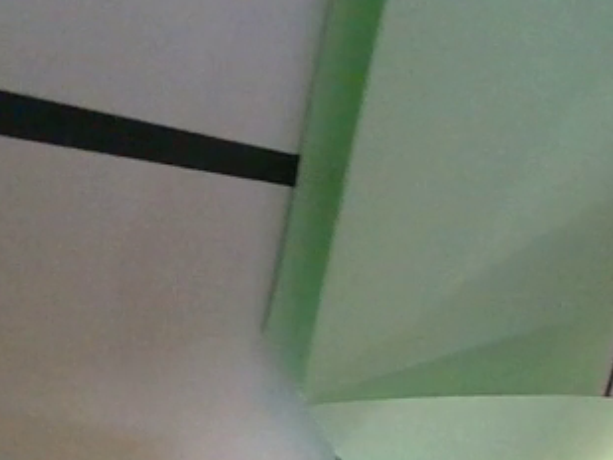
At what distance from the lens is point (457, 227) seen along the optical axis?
0.416 feet

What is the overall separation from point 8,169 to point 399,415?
74 millimetres

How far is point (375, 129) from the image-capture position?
0.355 feet

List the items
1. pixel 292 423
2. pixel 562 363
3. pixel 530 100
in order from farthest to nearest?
pixel 562 363 > pixel 530 100 > pixel 292 423

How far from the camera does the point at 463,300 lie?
0.437ft

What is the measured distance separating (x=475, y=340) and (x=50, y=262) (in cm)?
8.3

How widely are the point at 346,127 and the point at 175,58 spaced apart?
0.03 meters

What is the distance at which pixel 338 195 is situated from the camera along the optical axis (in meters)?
0.11

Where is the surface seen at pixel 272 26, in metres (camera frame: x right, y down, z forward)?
(-0.004, -0.023, 0.092)

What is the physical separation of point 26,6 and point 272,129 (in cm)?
3.1

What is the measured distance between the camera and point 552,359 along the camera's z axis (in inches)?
6.41

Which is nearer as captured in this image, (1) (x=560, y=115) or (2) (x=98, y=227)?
(2) (x=98, y=227)

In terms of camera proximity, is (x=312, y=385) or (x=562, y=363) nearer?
(x=312, y=385)

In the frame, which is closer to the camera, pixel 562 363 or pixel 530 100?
pixel 530 100

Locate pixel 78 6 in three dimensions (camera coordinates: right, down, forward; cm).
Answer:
(-2.1, -2.0, 7.7)

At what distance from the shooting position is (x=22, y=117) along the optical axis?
2.96 inches

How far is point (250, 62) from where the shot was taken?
9.1 cm

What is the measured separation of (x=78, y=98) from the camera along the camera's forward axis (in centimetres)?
7.8

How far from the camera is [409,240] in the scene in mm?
119

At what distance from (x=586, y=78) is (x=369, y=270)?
0.208ft

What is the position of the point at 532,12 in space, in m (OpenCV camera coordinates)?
(0.037, -0.035, 0.128)

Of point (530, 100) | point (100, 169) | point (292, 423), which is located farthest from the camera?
point (530, 100)

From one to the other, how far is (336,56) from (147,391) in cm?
4.7
